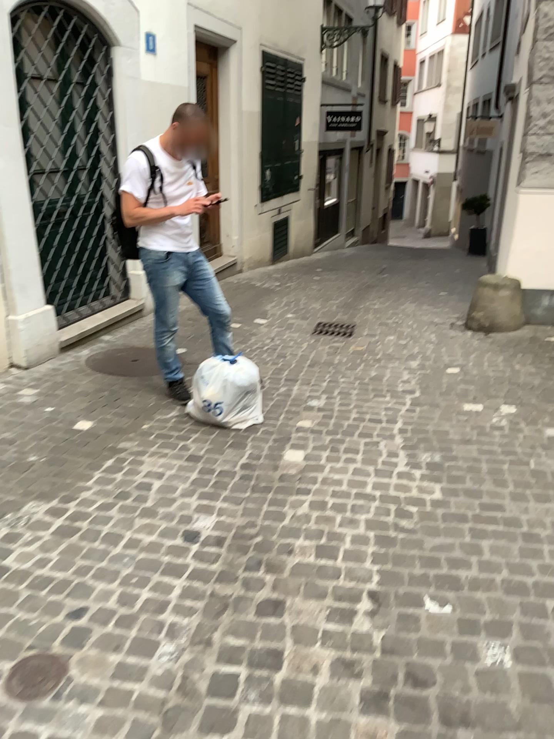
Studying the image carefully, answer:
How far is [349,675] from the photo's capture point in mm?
1827

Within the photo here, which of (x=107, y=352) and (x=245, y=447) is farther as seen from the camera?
(x=107, y=352)

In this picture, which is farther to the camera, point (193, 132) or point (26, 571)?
point (193, 132)

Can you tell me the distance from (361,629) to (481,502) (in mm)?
982

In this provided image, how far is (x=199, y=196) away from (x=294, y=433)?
142cm

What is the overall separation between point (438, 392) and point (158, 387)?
1.83 m

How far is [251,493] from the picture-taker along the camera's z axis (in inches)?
111

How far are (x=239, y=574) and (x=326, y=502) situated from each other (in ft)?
1.99

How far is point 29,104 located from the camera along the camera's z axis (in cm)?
423

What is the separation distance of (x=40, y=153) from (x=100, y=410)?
2027 millimetres

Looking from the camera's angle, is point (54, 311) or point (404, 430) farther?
point (54, 311)

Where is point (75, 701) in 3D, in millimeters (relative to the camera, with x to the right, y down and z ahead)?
(-574, 944, 1745)

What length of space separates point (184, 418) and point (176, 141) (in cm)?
155

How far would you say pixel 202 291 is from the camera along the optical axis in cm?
374

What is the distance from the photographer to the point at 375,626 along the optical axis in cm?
202

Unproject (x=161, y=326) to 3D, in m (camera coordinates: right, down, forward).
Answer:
(-0.70, -0.25, 3.69)

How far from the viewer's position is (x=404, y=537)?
2484 millimetres

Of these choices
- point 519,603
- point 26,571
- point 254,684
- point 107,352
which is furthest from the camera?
point 107,352

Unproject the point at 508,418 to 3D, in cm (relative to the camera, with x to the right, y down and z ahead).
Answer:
(133, 30, 358)

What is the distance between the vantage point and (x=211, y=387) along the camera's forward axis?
11.1 feet

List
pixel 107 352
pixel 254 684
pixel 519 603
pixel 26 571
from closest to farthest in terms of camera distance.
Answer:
pixel 254 684 → pixel 519 603 → pixel 26 571 → pixel 107 352

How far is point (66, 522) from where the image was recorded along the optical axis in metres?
2.56

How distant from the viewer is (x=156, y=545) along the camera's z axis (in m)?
2.44
